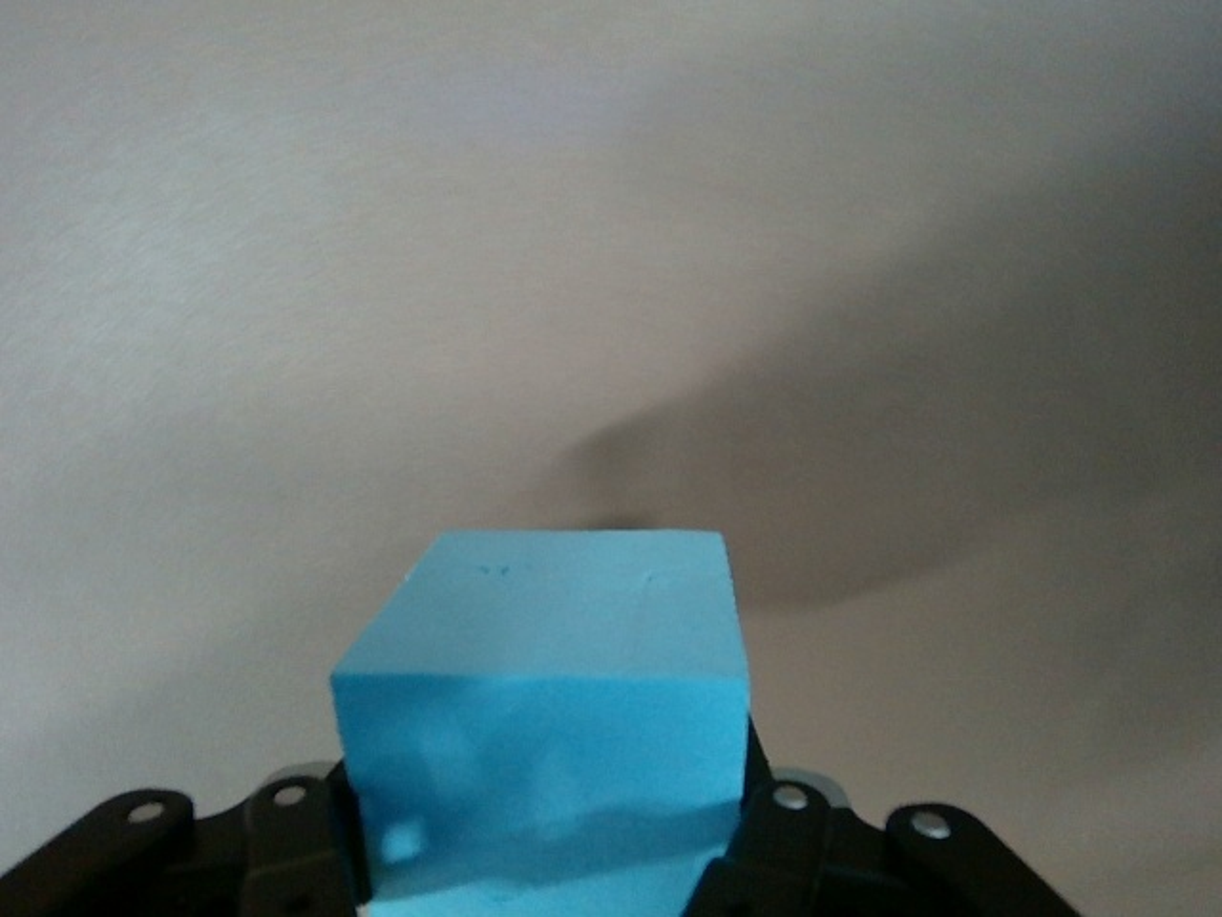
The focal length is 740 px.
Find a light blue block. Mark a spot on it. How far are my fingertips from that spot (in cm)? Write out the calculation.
Where the fingertips would meet: at (570, 746), depth ≈ 16.4 cm
Light blue block: at (541, 702), depth ≈ 10.4 cm
Ahead = object depth - fingertip depth = 10.4 - 16.4 = -6.0 cm
Right of the fingertips ≈ 0.0 cm
Down from the fingertips ≈ -2.9 cm
Total distance = sqrt(ahead^2 + right^2 + down^2) = sqrt((-6.0)^2 + 0.0^2 + (-2.9)^2) = 6.7 cm
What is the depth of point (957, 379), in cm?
19.3
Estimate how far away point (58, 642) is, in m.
0.222
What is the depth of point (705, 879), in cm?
8.8
